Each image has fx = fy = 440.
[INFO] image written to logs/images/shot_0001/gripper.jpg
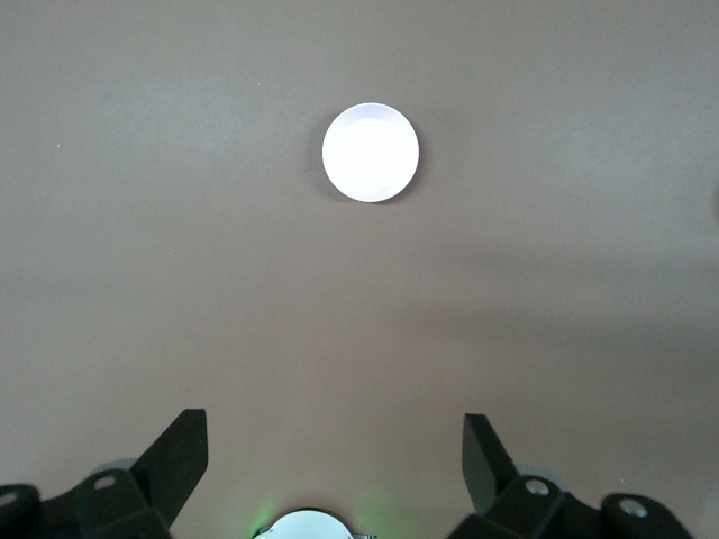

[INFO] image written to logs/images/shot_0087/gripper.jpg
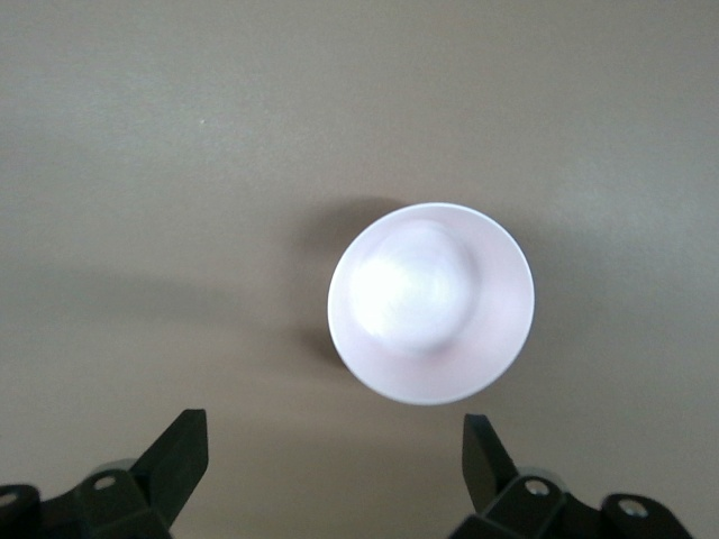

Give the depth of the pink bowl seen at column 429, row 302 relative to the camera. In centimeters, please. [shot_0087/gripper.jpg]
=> 29.7cm.
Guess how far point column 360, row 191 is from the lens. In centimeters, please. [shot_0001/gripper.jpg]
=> 58.7cm.
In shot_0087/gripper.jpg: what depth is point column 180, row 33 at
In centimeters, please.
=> 25.5cm.
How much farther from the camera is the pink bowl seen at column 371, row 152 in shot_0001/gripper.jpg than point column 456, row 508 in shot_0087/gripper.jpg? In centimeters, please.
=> 24.9cm.
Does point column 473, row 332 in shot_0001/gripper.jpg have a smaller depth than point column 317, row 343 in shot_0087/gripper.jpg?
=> No.
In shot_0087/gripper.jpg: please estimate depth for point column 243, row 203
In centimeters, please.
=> 27.7cm.
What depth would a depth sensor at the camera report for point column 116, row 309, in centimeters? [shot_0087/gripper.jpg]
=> 28.5cm.
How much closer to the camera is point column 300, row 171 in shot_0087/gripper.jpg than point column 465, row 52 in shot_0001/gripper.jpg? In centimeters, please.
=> 28.2cm.
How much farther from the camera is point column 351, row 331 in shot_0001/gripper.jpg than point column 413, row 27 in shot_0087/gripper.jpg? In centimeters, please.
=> 37.3cm.
